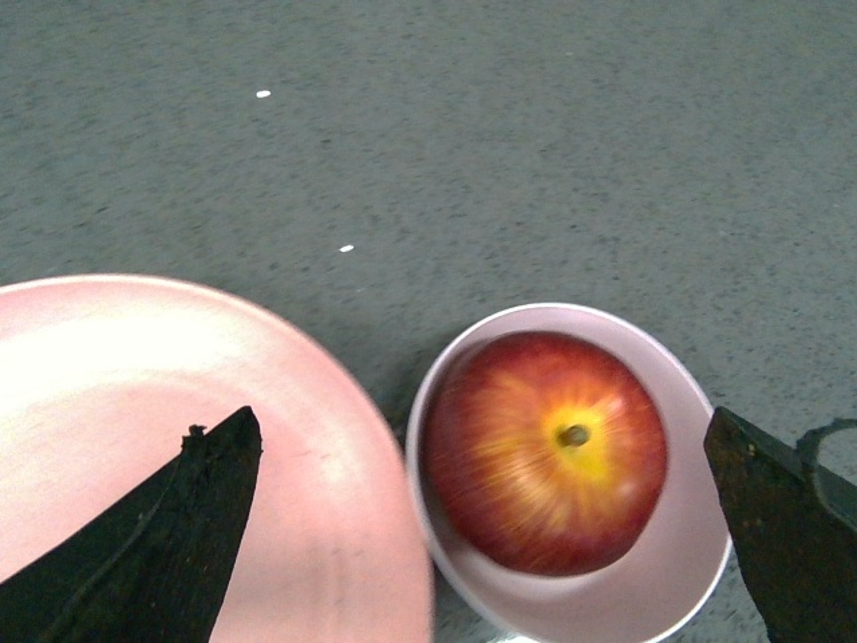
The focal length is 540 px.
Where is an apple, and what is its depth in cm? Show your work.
Pixel: (545, 442)
Edges: (430, 408), (657, 499)
Size in pixels = sqrt((657 - 430)^2 + (499 - 408)^2) = 245 px
Actual size ≈ 7.5 cm
Distance = focal length * actual size / size in pixels = 540 * 7.5 / 245 = 16.5 cm
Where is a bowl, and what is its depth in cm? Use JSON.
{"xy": [638, 599], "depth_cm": 18.2}
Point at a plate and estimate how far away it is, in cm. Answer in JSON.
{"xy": [117, 361], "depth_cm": 20.3}
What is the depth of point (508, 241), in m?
0.276
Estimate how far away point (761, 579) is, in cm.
8.6
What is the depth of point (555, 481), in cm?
15.5
